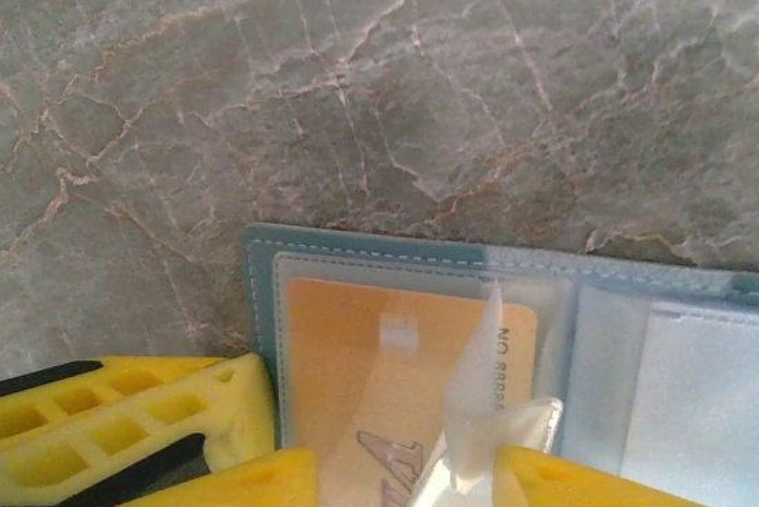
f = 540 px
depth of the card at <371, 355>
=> Approx. 0.124 meters
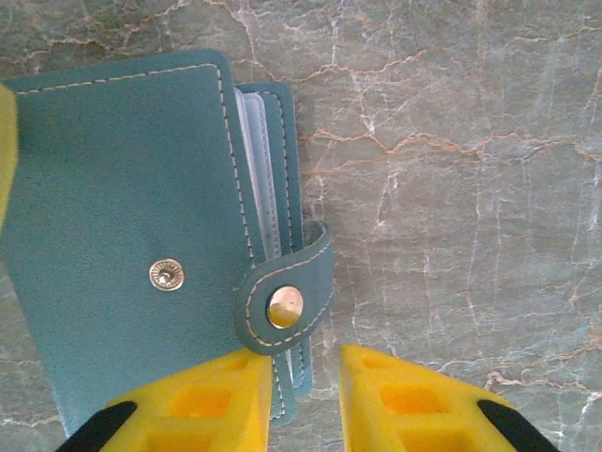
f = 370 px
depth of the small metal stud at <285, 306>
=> Approx. 0.087 meters
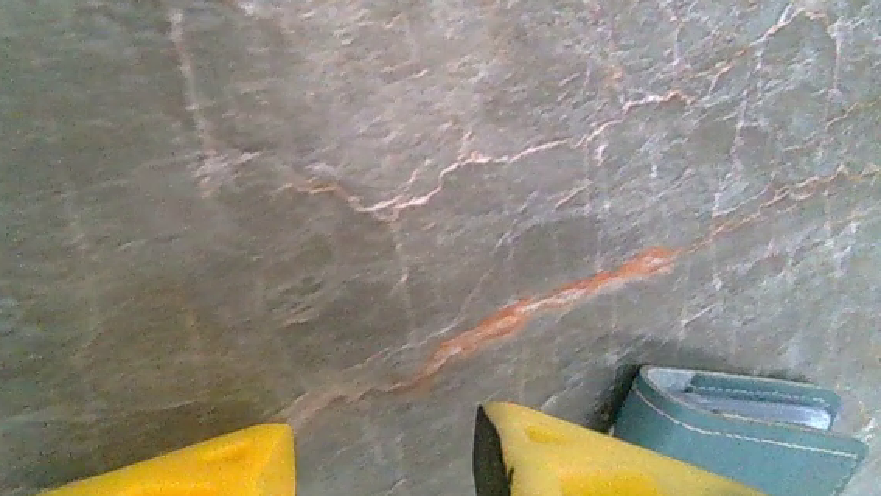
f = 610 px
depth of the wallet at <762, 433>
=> Approx. 0.120 meters
